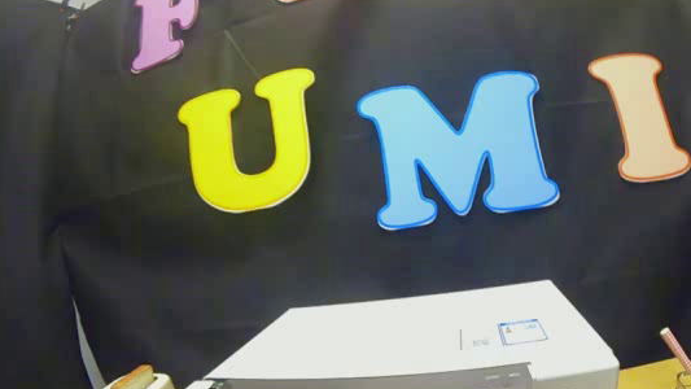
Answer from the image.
what is distance between the white microwave near (456, 349) and pixel (358, 323)
Answer:
15.7 centimetres
Which of these is closer to the viewer: the white microwave near (456, 349) or pixel (184, 244)?
Answer:
the white microwave near (456, 349)
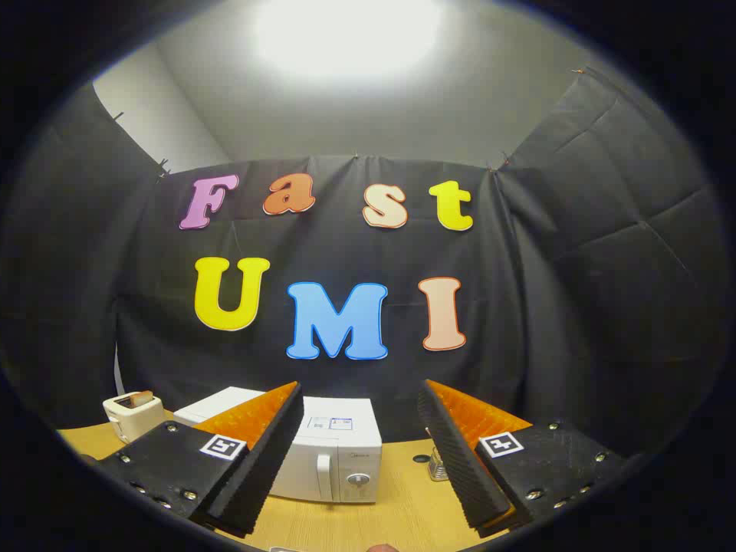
what is distance between pixel (353, 294) and pixel (437, 396)
Answer:
73.1 centimetres
Which of these is closer to the viewer: pixel (481, 116) or pixel (277, 134)?
Answer:
pixel (481, 116)
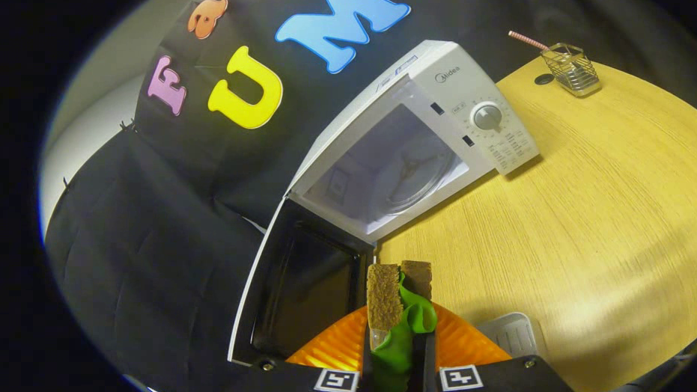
what is distance between the orange plate near (340, 346) and pixel (349, 246)
Answer:
37.6 centimetres
Which of these is closer to the viewer: pixel (477, 49) or the orange plate near (340, 346)?
Answer:
the orange plate near (340, 346)
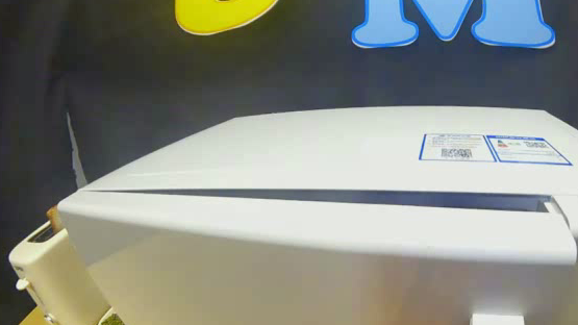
what is distance between the white microwave near (385, 255) and pixel (367, 6)
Answer:
54.3 centimetres
Which of these is closer to the viewer: pixel (157, 260) or the white microwave near (385, 255)?
Answer:
the white microwave near (385, 255)
